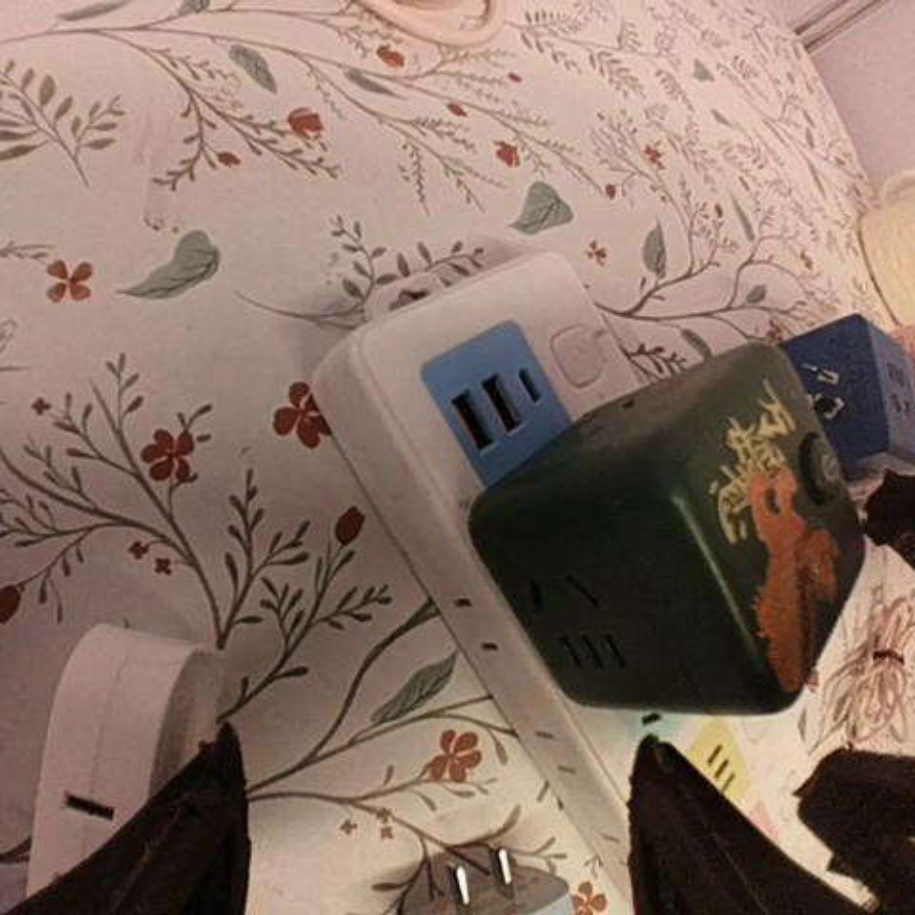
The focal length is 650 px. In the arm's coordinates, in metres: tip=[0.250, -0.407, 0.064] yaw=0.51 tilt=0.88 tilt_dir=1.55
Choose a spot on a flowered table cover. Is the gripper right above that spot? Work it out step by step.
Flowered table cover: pixel (119, 214)
Where the gripper would land: (312, 730)
Offset right in the image ~ -0.061 m
Offset up in the image ~ 0.121 m
Image right, in the arm's axes = (cos(yaw), sin(yaw)) = (cos(0.51), sin(0.51)) = (0.873, 0.488)
Image up, in the arm's axes = (-sin(yaw), cos(yaw)) = (-0.488, 0.873)
Move = offset right * image right + offset up * image up = -0.061 * (0.873, 0.488) + 0.121 * (-0.488, 0.873) = (-0.112, 0.076) m
Goal = tip + move = (0.250, -0.407) + (-0.112, 0.076) = (0.138, -0.331) m
Length of the move = sqrt((-0.112)**2 + 0.076**2) = 0.135 m
Lined up (within 0.02 m)? 0.135 >= 0.02, so no
